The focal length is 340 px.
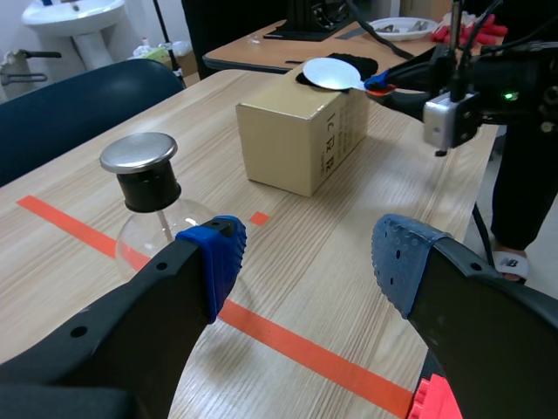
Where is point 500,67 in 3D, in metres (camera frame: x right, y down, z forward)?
(0.201, -0.137, 0.311)

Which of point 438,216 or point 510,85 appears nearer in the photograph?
point 510,85

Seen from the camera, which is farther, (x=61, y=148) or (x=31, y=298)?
(x=61, y=148)

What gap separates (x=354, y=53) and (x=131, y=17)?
1.986m

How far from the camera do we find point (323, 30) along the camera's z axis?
98.0 centimetres

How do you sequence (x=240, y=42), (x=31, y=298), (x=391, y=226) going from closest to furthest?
(x=391, y=226) < (x=31, y=298) < (x=240, y=42)

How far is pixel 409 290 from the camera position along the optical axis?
11.5 centimetres

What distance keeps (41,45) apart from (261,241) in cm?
254.2

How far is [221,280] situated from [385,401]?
0.185m

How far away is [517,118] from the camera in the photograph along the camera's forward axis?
12.57 inches

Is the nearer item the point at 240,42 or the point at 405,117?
the point at 405,117

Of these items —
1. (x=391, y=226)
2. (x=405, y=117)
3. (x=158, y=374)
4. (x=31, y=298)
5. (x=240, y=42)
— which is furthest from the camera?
(x=240, y=42)

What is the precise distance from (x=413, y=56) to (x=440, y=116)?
54.0 cm

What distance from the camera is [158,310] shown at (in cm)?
8.9

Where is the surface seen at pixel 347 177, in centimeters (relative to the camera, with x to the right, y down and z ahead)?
(8.5, -5.0, 44.4)

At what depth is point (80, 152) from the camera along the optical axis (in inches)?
21.96

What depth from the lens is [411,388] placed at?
0.244m

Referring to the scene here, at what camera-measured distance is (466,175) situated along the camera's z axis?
42.5 centimetres

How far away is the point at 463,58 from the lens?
29.0cm

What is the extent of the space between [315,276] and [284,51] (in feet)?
2.394

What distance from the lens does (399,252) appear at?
4.76 inches

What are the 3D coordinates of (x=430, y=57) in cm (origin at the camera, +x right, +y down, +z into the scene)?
(15.3, -16.4, 35.0)

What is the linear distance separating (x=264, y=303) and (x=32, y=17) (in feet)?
7.787
